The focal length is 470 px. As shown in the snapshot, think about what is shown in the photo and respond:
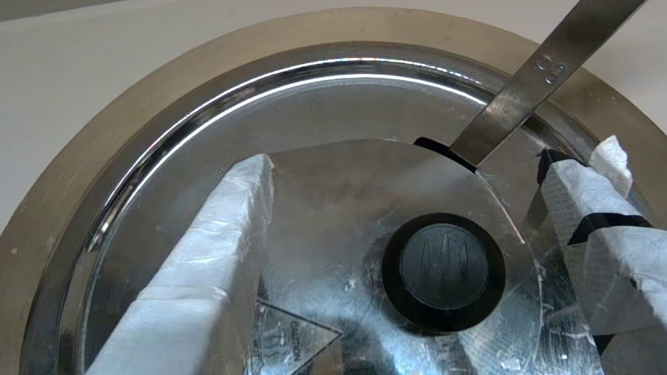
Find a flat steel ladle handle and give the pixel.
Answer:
(579, 54)

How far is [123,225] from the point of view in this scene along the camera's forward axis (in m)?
0.20

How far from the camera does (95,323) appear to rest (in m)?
0.19

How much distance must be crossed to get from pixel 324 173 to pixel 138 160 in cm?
8.1

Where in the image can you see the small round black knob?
(444, 271)

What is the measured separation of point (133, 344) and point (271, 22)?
0.657ft

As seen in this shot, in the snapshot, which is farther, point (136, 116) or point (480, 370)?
point (136, 116)

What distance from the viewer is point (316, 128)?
0.701ft

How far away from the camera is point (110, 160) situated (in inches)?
8.30

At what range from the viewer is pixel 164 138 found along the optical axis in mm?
213

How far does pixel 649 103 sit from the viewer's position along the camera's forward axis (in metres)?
0.21

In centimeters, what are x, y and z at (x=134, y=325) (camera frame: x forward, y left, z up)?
(7.5, 3.1, -2.1)

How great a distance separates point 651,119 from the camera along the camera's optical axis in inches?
7.71

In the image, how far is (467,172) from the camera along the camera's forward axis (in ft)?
0.64

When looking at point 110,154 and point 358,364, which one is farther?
point 110,154

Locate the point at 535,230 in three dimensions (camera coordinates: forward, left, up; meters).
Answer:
(0.178, -0.079, -0.017)

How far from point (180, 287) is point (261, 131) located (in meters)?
0.14

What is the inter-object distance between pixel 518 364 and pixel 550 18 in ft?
0.58

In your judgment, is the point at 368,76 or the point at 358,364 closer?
the point at 358,364
